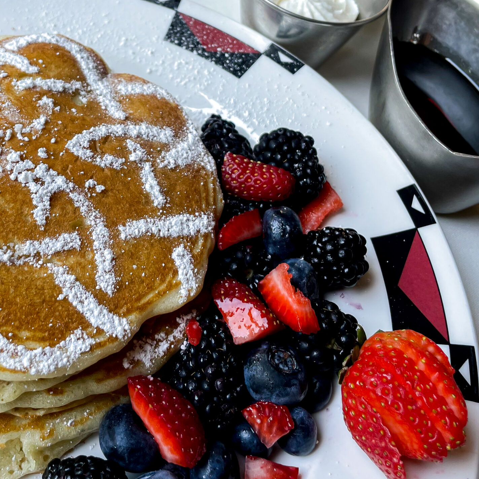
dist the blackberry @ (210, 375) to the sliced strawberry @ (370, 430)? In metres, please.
It comes to 0.045 metres.

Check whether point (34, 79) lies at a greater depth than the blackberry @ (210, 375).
yes

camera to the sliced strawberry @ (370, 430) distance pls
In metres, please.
That's 0.200 metres.

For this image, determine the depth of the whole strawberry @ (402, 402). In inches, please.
7.8 inches from the camera.

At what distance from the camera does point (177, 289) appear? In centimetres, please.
I'd say 22.5 centimetres.

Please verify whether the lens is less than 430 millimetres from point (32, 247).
yes

